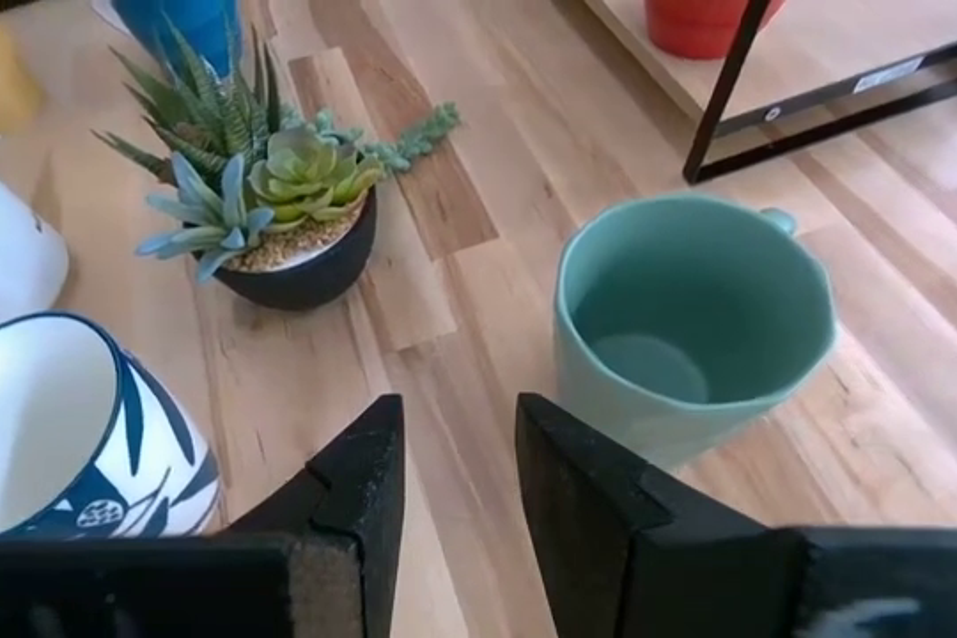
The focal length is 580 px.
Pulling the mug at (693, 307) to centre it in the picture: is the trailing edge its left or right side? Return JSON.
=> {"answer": "right"}
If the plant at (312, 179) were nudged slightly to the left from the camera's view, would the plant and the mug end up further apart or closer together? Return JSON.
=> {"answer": "further apart"}
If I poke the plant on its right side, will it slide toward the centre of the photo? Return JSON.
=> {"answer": "no"}
